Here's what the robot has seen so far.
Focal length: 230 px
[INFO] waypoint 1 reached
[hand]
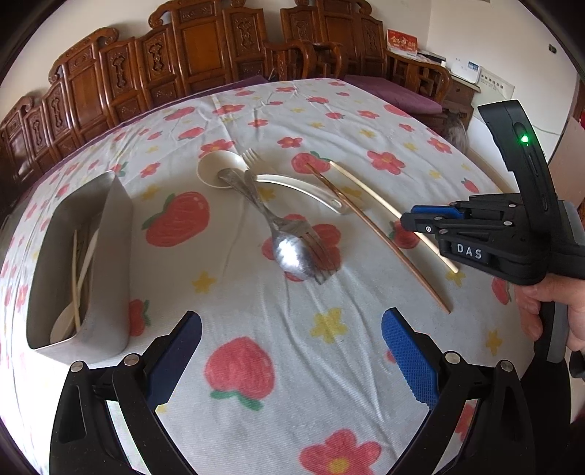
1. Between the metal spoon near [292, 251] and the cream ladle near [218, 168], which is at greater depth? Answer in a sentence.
Looking at the metal spoon near [292, 251] and the cream ladle near [218, 168], the one further back is the cream ladle.
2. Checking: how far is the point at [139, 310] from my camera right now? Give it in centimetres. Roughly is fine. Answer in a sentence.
From the viewpoint of this photo, the point at [139, 310] is 16 centimetres away.
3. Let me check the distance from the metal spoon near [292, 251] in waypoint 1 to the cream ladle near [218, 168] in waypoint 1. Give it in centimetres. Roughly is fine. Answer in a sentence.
A string stretched from the metal spoon near [292, 251] in waypoint 1 to the cream ladle near [218, 168] in waypoint 1 would measure 15 centimetres.
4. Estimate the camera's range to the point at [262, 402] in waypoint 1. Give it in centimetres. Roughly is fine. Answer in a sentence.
The estimated depth of the point at [262, 402] in waypoint 1 from the camera is 12 centimetres.
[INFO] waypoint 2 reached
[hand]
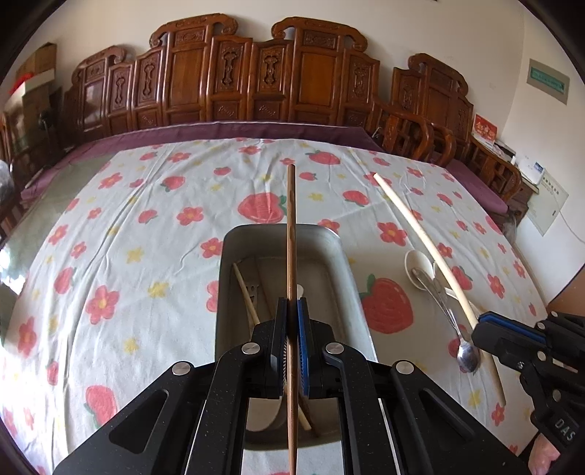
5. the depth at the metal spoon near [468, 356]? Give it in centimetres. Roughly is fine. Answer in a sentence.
The camera is separated from the metal spoon near [468, 356] by 18 centimetres.
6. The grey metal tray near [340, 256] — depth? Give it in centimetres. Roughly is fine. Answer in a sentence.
The grey metal tray near [340, 256] has a depth from the camera of 23 centimetres.
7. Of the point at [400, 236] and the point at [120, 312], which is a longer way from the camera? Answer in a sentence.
Of the pair the point at [400, 236] and the point at [120, 312], the one farther out is the point at [400, 236].
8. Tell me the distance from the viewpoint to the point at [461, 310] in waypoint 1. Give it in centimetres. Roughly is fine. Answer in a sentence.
The point at [461, 310] in waypoint 1 lies at roughly 15 centimetres from the camera.
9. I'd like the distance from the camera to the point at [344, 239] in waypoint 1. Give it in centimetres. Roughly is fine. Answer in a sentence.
The z-distance from the camera to the point at [344, 239] in waypoint 1 is 20 centimetres.
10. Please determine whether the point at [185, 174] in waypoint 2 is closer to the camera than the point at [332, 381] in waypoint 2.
no
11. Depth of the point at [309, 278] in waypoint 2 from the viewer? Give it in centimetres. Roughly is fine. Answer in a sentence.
The z-distance from the camera to the point at [309, 278] in waypoint 2 is 26 centimetres.
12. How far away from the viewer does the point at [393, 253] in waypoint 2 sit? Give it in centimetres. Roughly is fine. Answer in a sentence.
The point at [393, 253] in waypoint 2 appears at a camera distance of 31 centimetres.
